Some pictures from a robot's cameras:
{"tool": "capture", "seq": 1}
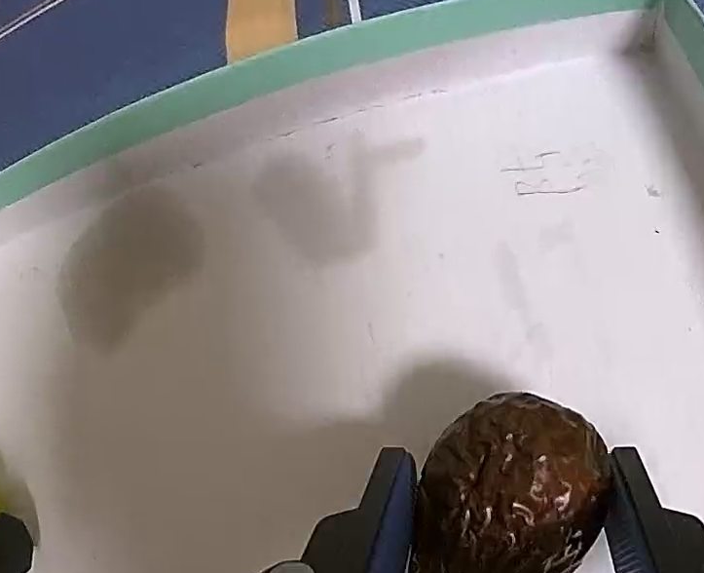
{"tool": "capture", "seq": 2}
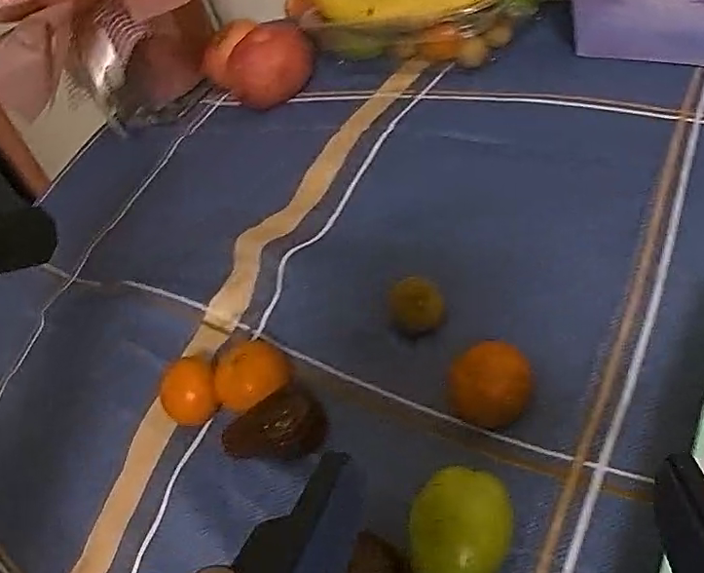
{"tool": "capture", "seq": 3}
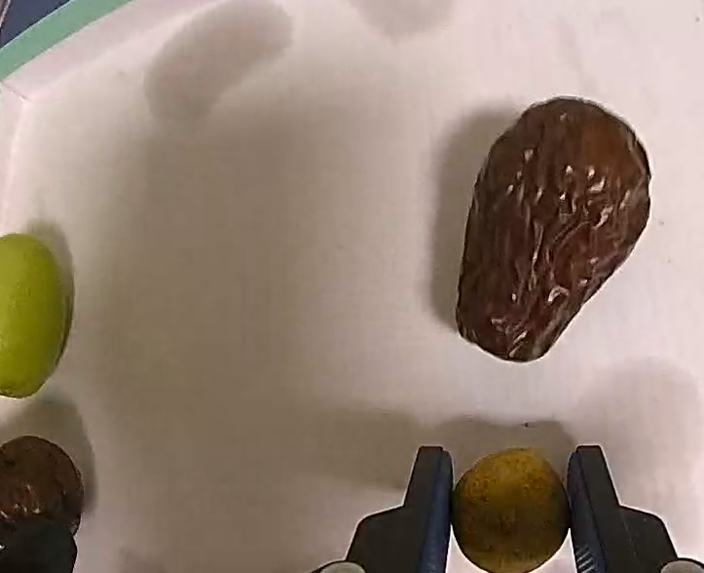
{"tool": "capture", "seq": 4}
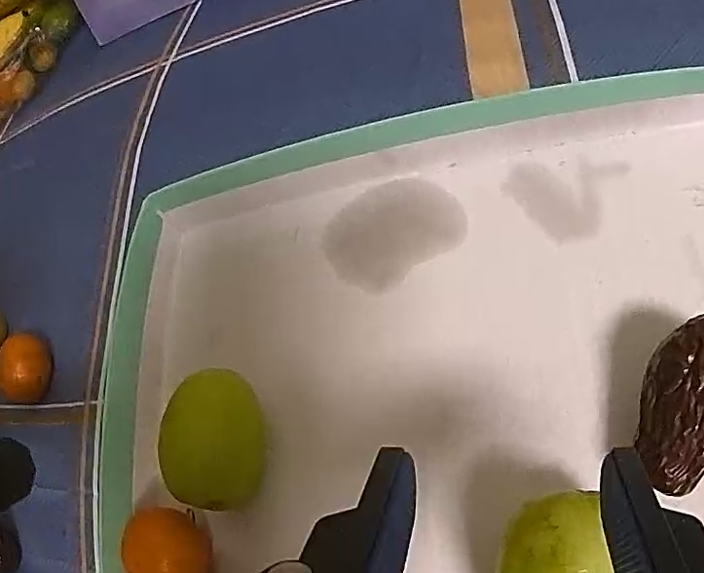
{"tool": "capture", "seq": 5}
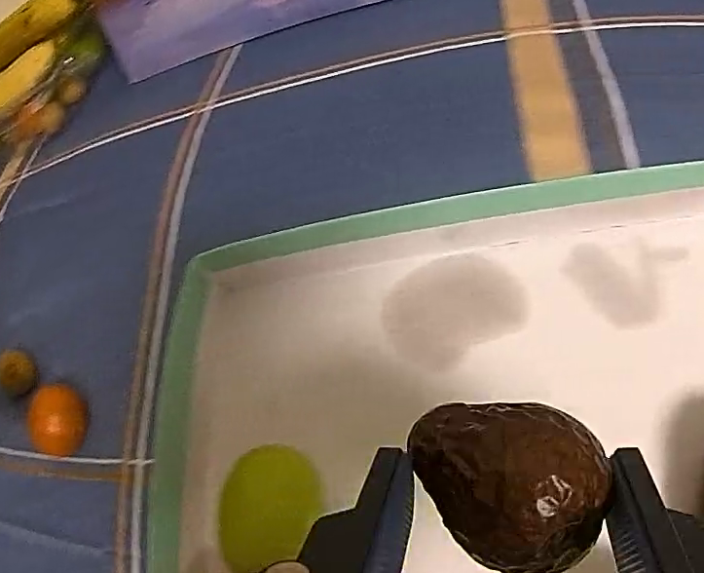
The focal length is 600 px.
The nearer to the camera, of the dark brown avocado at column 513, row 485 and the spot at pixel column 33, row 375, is the dark brown avocado at column 513, row 485.
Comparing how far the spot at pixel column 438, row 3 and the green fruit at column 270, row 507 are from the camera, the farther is the spot at pixel column 438, row 3.
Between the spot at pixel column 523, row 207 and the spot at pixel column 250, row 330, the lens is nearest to the spot at pixel column 523, row 207.
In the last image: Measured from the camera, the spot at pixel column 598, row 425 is 196 millimeters away.
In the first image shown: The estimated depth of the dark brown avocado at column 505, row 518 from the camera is 93 millimeters.
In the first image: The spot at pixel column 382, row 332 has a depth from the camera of 148 millimeters.
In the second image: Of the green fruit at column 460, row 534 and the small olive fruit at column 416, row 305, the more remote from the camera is the small olive fruit.
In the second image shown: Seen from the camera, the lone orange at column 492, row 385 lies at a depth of 233 millimeters.
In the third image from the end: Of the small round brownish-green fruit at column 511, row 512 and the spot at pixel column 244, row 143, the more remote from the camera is the spot at pixel column 244, row 143.
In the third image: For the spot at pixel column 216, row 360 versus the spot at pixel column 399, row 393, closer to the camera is the spot at pixel column 399, row 393.
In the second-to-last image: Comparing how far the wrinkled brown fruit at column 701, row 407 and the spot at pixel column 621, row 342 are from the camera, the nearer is the wrinkled brown fruit at column 701, row 407.
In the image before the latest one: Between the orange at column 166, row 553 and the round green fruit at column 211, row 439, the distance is 48 millimeters.
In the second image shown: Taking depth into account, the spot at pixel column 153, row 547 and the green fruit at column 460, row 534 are 173 millimeters apart.
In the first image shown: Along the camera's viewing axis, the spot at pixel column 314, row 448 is 143 millimeters out.
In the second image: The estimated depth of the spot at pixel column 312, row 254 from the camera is 360 millimeters.
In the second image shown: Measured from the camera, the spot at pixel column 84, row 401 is 370 millimeters away.
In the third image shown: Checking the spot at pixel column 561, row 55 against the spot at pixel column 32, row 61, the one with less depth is the spot at pixel column 561, row 55.
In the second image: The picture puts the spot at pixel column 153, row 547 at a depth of 278 millimeters.
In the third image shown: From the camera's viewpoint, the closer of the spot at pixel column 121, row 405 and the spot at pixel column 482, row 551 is the spot at pixel column 482, row 551.
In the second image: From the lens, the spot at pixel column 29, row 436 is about 376 millimeters away.
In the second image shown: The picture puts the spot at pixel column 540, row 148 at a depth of 342 millimeters.
